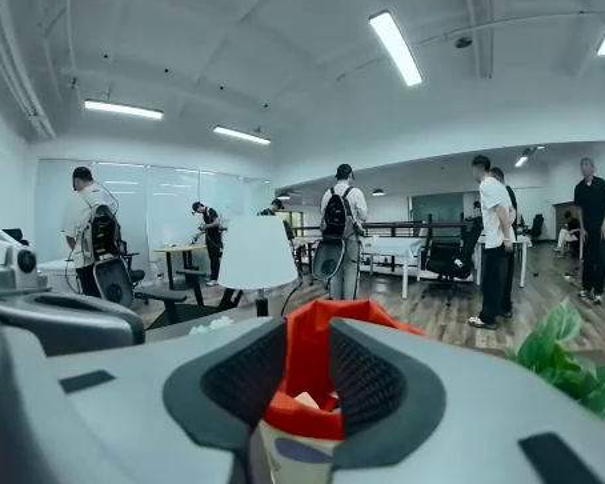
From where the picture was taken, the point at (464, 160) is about 342.2 cm away.
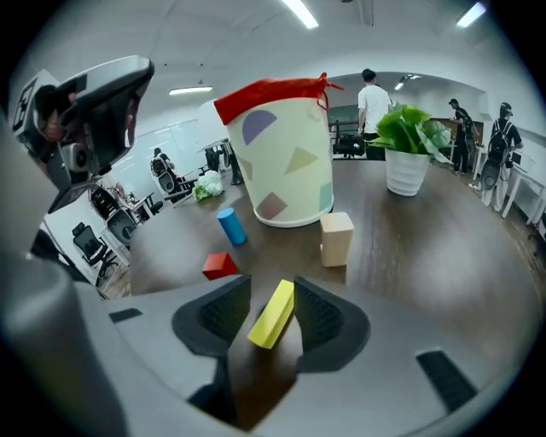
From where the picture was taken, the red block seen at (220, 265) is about 14.7 cm away.
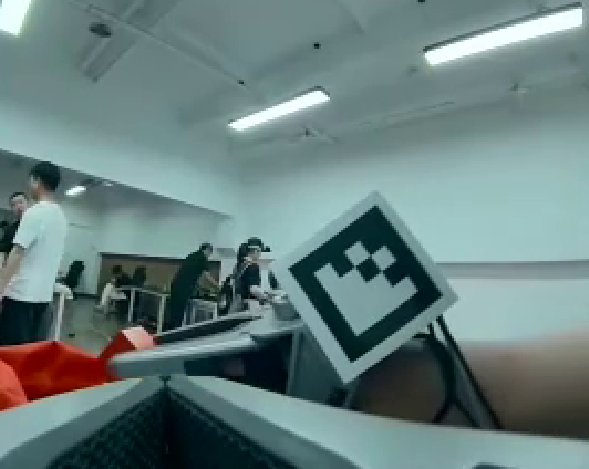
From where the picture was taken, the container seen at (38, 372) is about 25.1 cm away.
